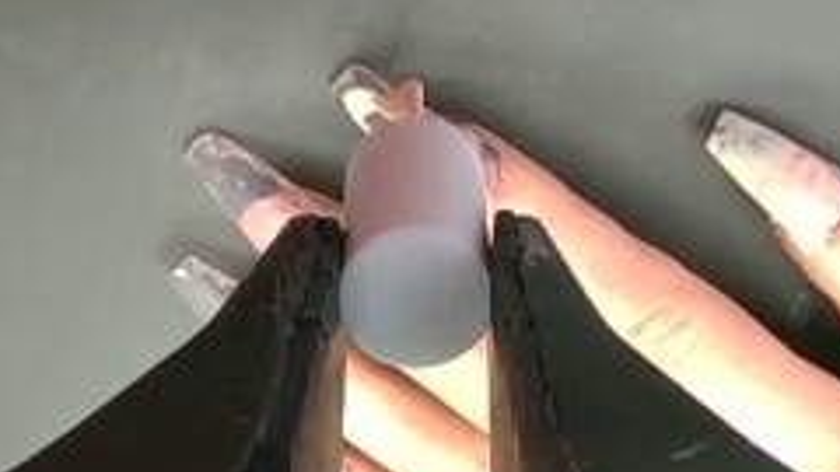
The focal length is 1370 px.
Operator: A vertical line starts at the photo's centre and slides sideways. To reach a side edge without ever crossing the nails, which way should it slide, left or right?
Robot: left
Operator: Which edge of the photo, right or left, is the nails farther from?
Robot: left
